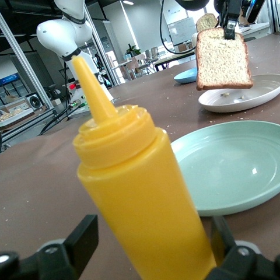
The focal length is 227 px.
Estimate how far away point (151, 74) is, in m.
1.578
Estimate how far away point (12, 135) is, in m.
1.521
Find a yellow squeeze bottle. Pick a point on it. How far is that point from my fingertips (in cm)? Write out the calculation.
Where the fingertips would meet: pixel (155, 223), depth ≈ 16.4 cm
Yellow squeeze bottle: pixel (140, 192), depth ≈ 9.6 cm
Forward = object depth - fingertip depth = 9.6 - 16.4 = -6.8 cm
Right of the fingertips ≈ -0.2 cm
Down from the fingertips ≈ -3.8 cm
Distance = √(forward² + right² + down²) = √((-6.8)² + (-0.2)² + (-3.8)²) = 7.8 cm
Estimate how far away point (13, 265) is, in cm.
10.0
